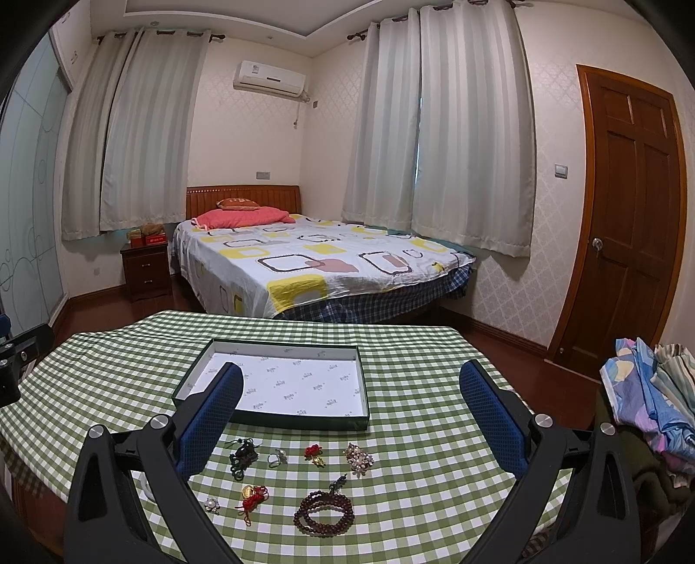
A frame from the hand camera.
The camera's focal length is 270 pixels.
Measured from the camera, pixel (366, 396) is 0.41 metres away.
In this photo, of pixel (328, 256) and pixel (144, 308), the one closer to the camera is pixel (328, 256).
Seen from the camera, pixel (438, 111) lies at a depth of 1.55 metres.
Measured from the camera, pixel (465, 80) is 1.28 metres away.
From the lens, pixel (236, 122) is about 2.26 metres away.
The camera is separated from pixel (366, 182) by 2.20 metres.
